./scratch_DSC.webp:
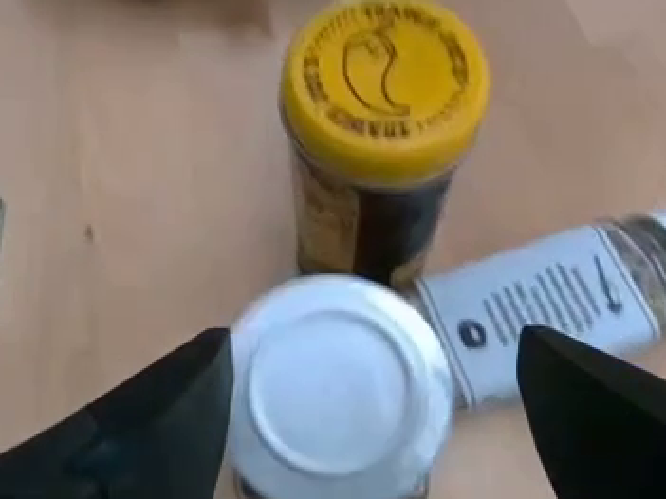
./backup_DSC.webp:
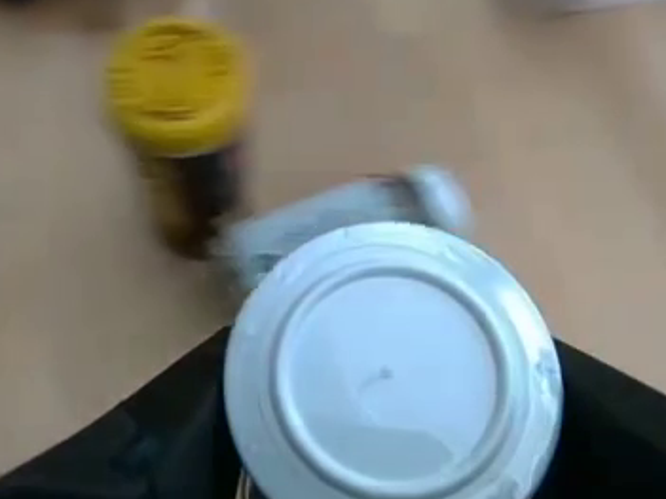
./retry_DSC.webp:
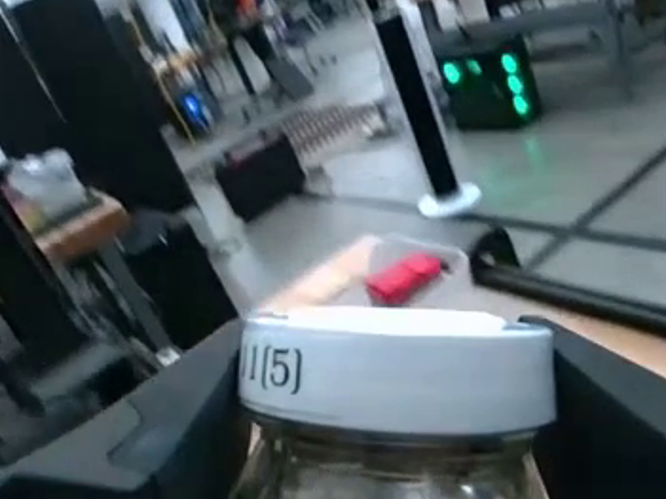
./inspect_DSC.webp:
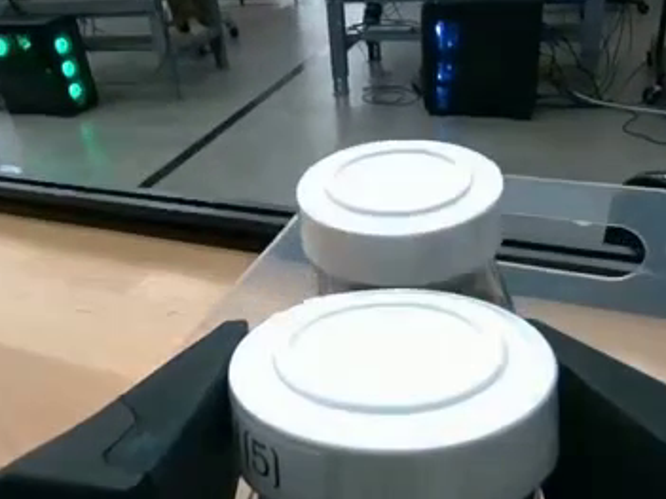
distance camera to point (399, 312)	10 cm
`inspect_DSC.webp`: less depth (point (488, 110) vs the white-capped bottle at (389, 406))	the white-capped bottle at (389, 406)
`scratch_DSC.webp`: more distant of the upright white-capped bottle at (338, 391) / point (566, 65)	point (566, 65)
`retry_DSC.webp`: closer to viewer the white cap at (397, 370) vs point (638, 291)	the white cap at (397, 370)
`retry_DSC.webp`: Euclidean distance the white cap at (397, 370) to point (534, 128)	394 cm
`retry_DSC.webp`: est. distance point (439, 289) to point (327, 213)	335 cm
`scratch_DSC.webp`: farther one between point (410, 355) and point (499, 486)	point (499, 486)
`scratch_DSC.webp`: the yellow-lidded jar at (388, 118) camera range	14 cm
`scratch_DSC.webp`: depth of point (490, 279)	19 cm
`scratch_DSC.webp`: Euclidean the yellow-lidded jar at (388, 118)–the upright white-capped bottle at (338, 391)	6 cm
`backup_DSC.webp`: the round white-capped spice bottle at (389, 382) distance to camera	8 cm
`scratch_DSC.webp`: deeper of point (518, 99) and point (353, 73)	point (518, 99)
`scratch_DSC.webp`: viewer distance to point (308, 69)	14 cm
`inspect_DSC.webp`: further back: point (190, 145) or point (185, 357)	point (190, 145)
